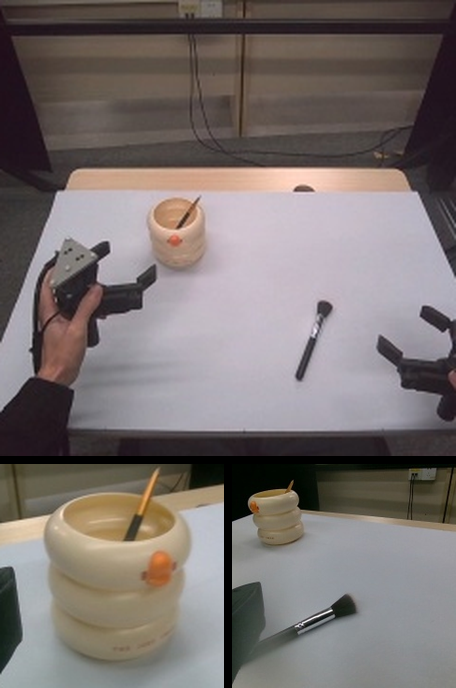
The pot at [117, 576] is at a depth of 19.7 cm.
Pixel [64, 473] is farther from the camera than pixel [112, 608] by 133.5 cm.
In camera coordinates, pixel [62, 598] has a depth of 22.6 cm.
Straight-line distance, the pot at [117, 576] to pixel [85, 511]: 8.0 cm.
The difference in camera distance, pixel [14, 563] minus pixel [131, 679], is 11.5 cm.
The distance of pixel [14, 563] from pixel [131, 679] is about 18.4 cm.
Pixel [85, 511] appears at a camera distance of 25.6 cm.
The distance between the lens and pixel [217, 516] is 45.8 cm.
